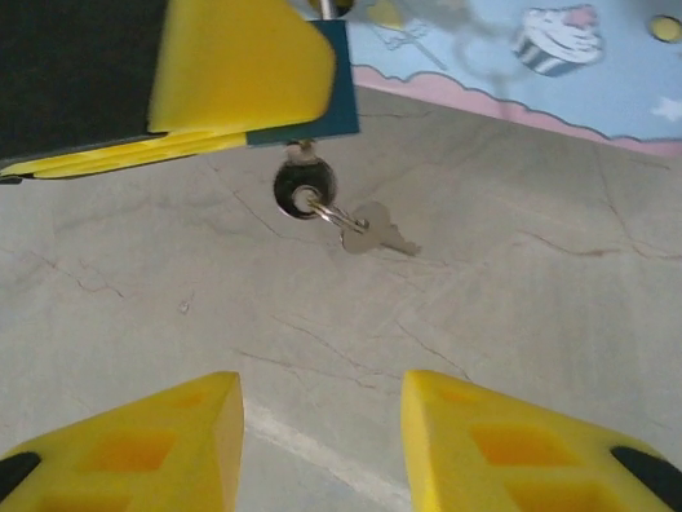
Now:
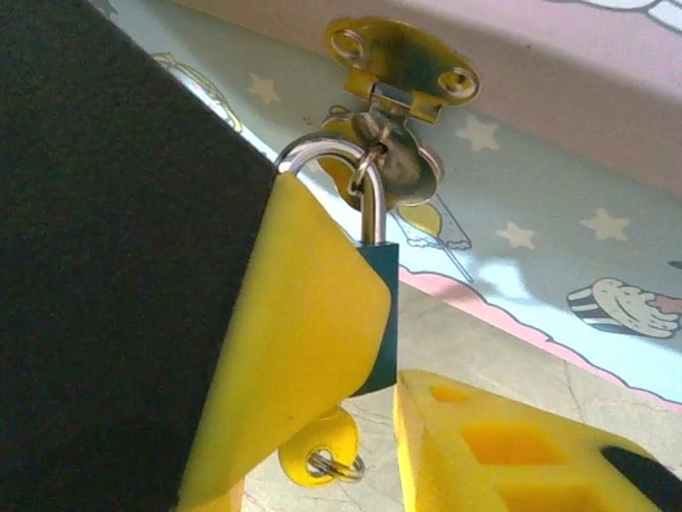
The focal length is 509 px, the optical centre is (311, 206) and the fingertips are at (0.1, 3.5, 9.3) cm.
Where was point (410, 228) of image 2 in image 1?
[381, 30]
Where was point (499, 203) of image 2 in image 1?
out of view
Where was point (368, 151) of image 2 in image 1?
out of view
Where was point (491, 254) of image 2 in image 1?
[444, 29]
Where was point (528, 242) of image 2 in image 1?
[461, 1]
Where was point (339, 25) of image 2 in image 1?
out of view
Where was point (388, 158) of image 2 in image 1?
out of view
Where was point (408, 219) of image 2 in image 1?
[375, 20]
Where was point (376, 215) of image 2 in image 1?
[323, 1]
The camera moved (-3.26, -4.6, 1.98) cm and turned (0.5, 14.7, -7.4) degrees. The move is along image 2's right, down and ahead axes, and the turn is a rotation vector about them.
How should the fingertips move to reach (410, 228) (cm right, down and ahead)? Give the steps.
In image 1: (381, 30)
Lens distortion: small
With the camera's turn undone = (381, 30) rotated by (-0.5, -14.7, 7.4) degrees = (272, 38)
Parallax in y = 38 − 228 = -190 px
Pixels from centre = 38 − 206 = -168 px
Depth = (focal length × move down − pixels from centre × move ahead) ÷ parallax = (509 × (-4.6) − (-168) × 1.98) ÷ (-190) = (-2341.4 − (-332.64)) ÷ (-190) = -2008.76 ÷ (-190) = 10.6 cm
Right of the camera = (x − centre x) × depth ÷ focal length = (410 − 311) × 10.6 ÷ 509 = 2.1 cm
Down from the camera = (y − centre y) × depth ÷ focal length = (228 − 206) × 10.6 ÷ 509 = 0.5 cm
From the fingertips = (right, down, depth) − fingertips = (2.1, 0.5, 10.6) − (0.1, 3.5, 9.3) = (2.0, -3.0, 1.3) cm
Between the fingers? no
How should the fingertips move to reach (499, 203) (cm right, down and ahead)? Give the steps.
In image 1: out of view, so can't triangulate
Depth ≈ 9.1 cm
Right of the camera = (x − centre x) × depth ÷ focal length = (499 − 311) × 9.1 ÷ 509 = 3.4 cm
Down from the camera = (y − centre y) × depth ÷ focal length = (203 − 206) × 9.1 ÷ 509 = -0.1 cm
From the fingertips = (right, down, depth) − fingertips = (3.4, -0.1, 9.1) − (0.1, 3.5, 9.3) = (3.3, -3.6, -0.2) cm
Between the fingers? no
